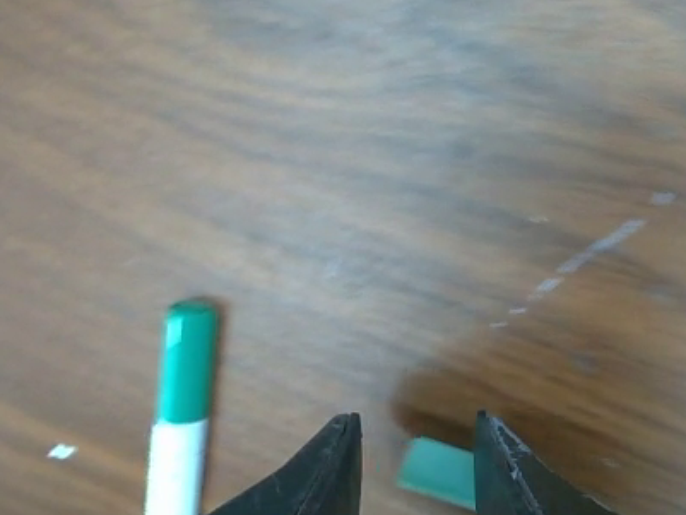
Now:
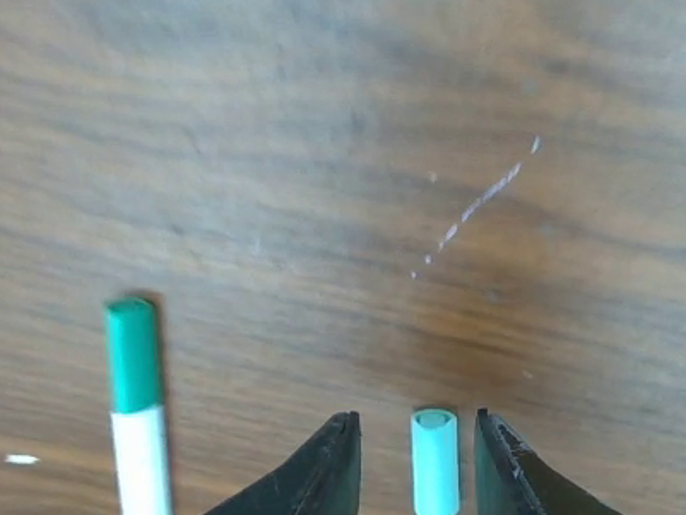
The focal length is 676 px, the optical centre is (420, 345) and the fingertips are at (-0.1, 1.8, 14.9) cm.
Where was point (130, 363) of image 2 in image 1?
[182, 371]
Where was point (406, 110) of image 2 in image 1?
[518, 141]
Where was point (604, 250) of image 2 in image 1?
out of view
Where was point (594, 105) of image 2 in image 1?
out of view
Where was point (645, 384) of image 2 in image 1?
out of view
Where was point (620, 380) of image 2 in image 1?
out of view
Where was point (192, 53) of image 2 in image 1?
[303, 56]
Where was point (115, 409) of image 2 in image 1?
[157, 416]
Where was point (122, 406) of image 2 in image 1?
[165, 414]
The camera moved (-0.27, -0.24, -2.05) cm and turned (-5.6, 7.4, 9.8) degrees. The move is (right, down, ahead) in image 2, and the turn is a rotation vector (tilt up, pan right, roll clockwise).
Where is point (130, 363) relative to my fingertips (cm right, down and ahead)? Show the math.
In image 1: (182, 371)
Lens distortion: small
Without the rotation = (182, 371) rotated by (5.6, -7.4, -9.8) degrees = (82, 355)
Parallax in x = 82 - 130 = -48 px
Pixels from centre = 82 - 420 = -338 px
Depth = (focal length * move right - pixels from centre * move ahead) / parallax = (676 * (-0.27) - (-338) * (-2.05)) / (-48) = (-182.52 - 692.9) / (-48) = -875.42 / (-48) = 18.2 cm
Right of the camera = (x - centre x) * depth / focal length = (130 - 420) * 18.2 / 676 = -7.8 cm
Down from the camera = (y - centre y) * depth / focal length = (363 - 345) * 18.2 / 676 = 0.5 cm
From the fingertips = (right, down, depth) - fingertips = (-7.8, 0.5, 18.2) - (-0.1, 1.8, 14.9) = (-7.7, -1.3, 3.3) cm
Between the fingers? no
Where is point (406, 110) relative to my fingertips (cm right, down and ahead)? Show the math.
In image 1: (518, 141)
Lens distortion: small
Without the rotation = (518, 141) rotated by (5.6, -7.4, -9.8) degrees = (389, 62)
Parallax in y = 62 - 110 = -48 px
Pixels from centre = 62 - 345 = -283 px
Depth = (focal length * move down - pixels from centre * move ahead) / parallax = (676 * (-0.24) - (-283) * (-2.05)) / (-48) = (-162.24 - 580.15) / (-48) = -742.39 / (-48) = 15.5 cm
Right of the camera = (x - centre x) * depth / focal length = (406 - 420) * 15.5 / 676 = -0.3 cm
Down from the camera = (y - centre y) * depth / focal length = (110 - 345) * 15.5 / 676 = -5.4 cm
From the fingertips = (right, down, depth) - fingertips = (-0.3, -5.4, 15.5) - (-0.1, 1.8, 14.9) = (-0.2, -7.2, 0.6) cm
Between the fingers? no
